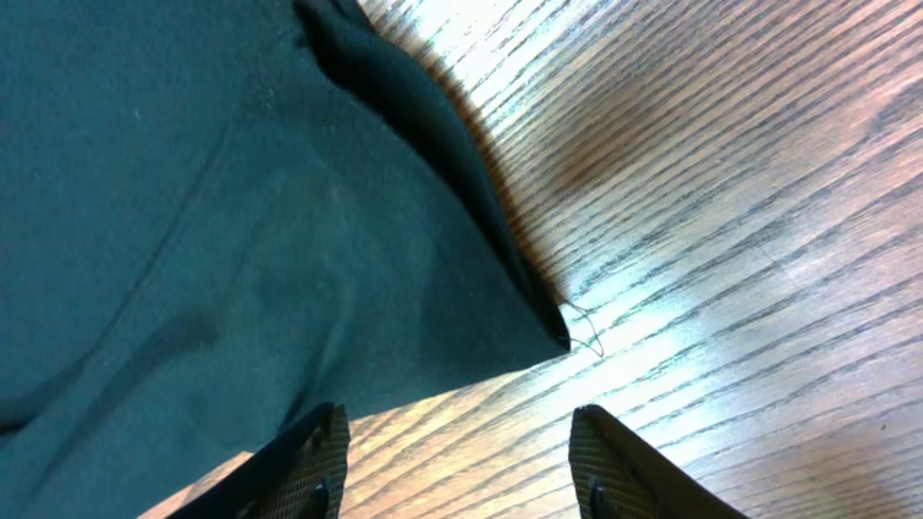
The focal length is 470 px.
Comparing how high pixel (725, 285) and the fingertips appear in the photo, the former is higher.
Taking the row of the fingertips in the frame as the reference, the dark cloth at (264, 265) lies above it.
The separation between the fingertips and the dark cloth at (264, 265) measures 4 in.
